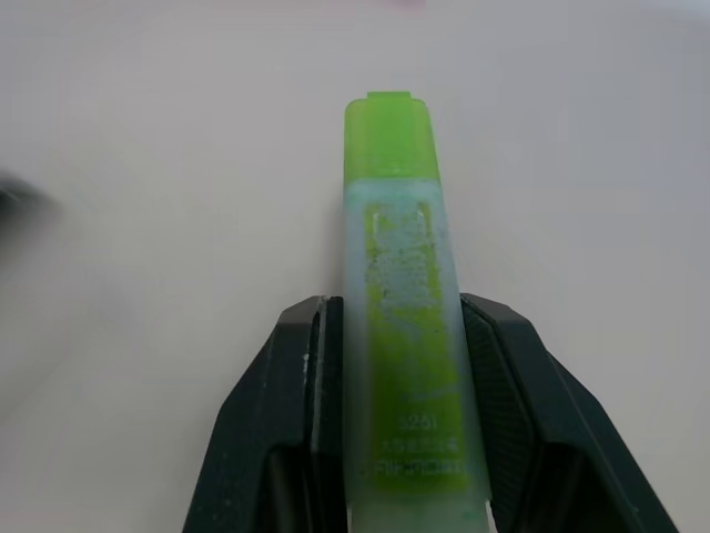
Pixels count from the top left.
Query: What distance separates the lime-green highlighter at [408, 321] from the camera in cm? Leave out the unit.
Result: 8.0
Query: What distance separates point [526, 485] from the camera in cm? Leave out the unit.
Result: 6.1
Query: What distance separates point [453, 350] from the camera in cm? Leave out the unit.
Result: 7.7
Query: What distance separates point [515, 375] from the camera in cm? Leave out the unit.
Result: 6.5
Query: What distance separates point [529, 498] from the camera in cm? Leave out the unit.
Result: 6.2
